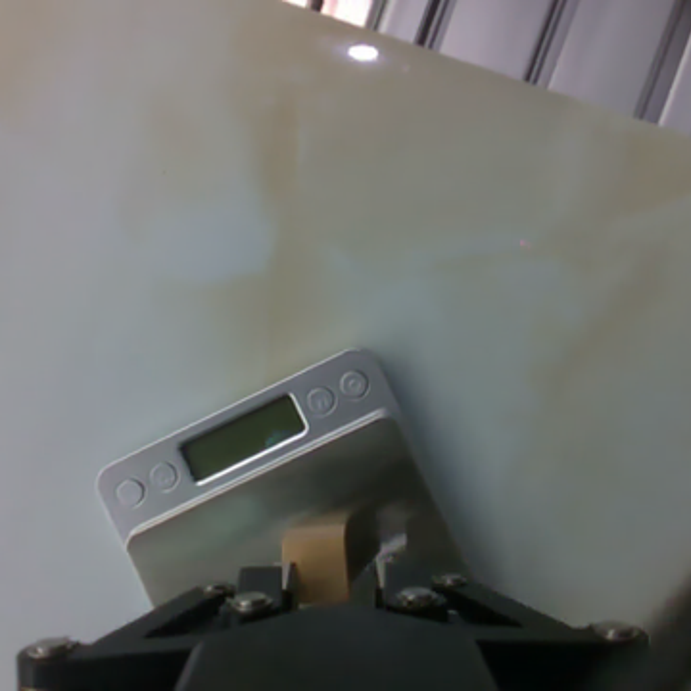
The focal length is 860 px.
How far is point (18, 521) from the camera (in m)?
0.31
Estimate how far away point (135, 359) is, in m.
0.30
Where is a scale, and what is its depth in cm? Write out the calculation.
Position in the image: (298, 453)
Opposite edges: (135, 567), (413, 456)
Span in the image = √((413 - 135)² + (567 - 456)²) = 299 px
True span ≈ 9.9 cm
Depth = focal length × true span / span in the image = 860 × 9.9 / 299 = 28.5 cm
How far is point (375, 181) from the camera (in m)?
0.30
